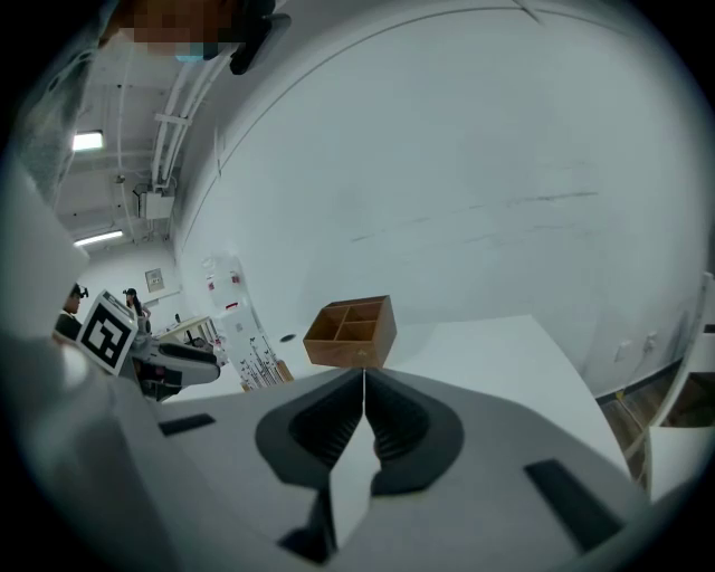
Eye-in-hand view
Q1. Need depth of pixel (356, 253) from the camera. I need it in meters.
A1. around 0.725 m

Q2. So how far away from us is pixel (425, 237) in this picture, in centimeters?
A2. around 58.4 cm

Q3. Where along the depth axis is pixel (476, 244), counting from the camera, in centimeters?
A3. around 50.8 cm

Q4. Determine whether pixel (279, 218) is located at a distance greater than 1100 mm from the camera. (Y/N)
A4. N

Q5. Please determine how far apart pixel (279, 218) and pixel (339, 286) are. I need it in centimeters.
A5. around 54.3 cm

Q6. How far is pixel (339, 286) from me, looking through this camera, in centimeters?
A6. around 81.4 cm

